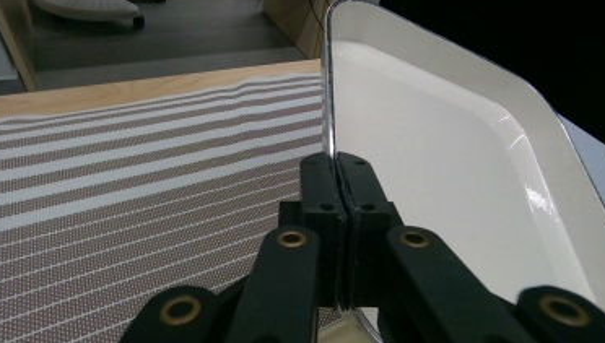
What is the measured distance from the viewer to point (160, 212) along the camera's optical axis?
0.255m

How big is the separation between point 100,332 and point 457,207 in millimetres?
200

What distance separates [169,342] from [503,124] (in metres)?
0.217

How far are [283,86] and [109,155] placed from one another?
0.651 ft

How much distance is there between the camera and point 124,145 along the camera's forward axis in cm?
29.3

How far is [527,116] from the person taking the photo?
0.209 meters

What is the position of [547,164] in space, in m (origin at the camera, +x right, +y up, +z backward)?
(0.134, 0.004, -0.194)

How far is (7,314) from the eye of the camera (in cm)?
19.3

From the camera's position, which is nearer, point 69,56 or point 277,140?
point 277,140

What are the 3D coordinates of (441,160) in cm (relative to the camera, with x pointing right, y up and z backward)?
(6.8, 0.6, -17.3)

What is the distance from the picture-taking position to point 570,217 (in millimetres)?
178

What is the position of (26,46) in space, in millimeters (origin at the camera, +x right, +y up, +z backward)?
(-1002, 455, -1245)

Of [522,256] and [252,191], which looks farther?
[252,191]

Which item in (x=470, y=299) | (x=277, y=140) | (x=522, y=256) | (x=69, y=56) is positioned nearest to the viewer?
(x=470, y=299)

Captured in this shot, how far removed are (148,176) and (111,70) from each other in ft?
4.420

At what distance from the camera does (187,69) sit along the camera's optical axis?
148.4cm

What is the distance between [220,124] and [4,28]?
117.1 cm

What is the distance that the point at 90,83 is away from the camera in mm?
1307

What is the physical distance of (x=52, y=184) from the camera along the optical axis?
25.6 cm

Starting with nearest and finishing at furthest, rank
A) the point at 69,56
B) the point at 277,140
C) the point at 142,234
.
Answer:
the point at 142,234, the point at 277,140, the point at 69,56

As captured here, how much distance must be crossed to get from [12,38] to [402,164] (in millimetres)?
1391

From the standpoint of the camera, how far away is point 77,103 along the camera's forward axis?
350 millimetres

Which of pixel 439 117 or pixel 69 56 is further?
pixel 69 56
